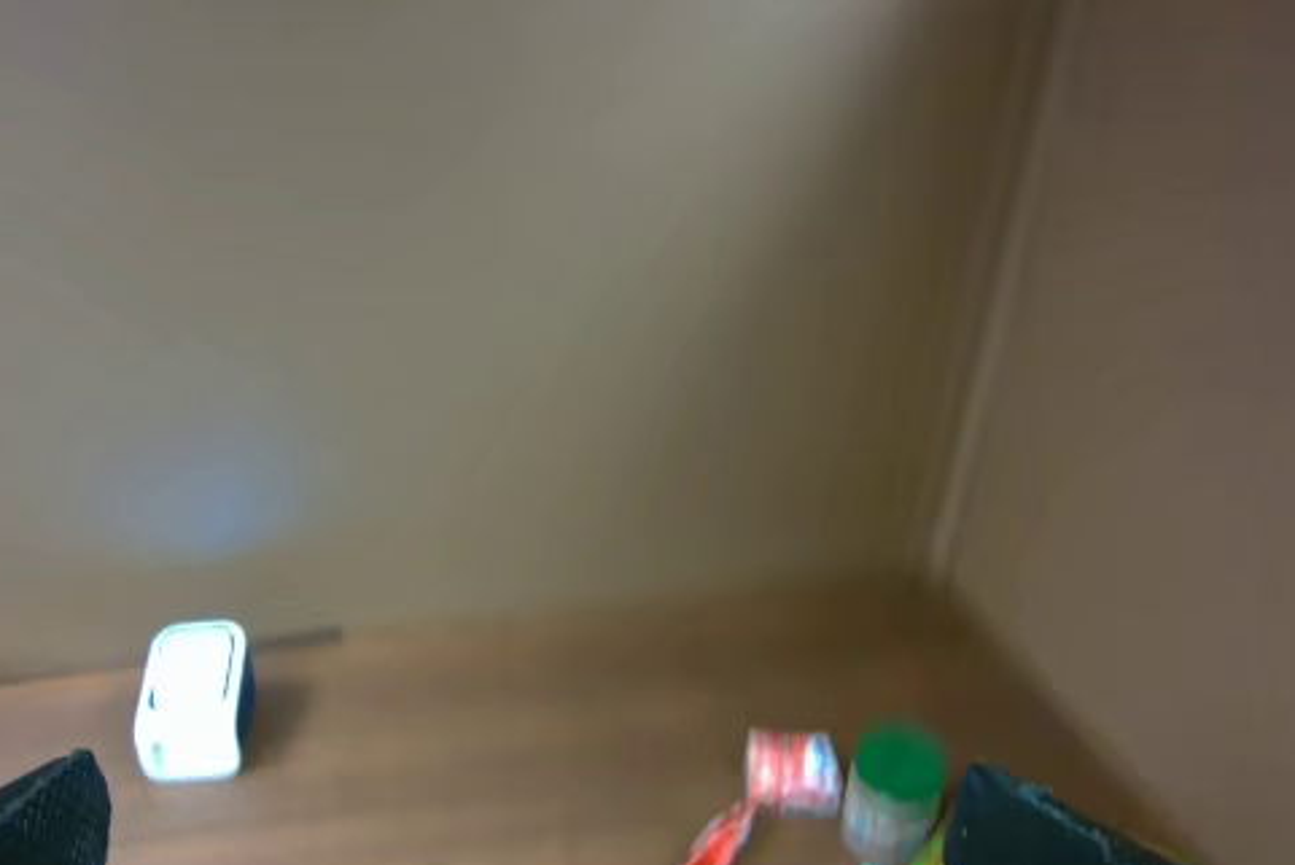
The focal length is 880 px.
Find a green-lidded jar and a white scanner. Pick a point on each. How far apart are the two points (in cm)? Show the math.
Green-lidded jar: at (897, 780), depth ≈ 66.2 cm
White scanner: at (197, 658), depth ≈ 80.8 cm
Offset in the image plane ≈ 59.1 cm
Depth offset = 80.8 - 66.2 = 14.6 cm
Distance = sqrt(offset in the image plane^2 + depth offset^2) = sqrt(59.1^2 + 14.6^2) = 60.9 cm
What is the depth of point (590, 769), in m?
0.776
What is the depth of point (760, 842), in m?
0.705
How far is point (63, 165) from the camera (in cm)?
67.8
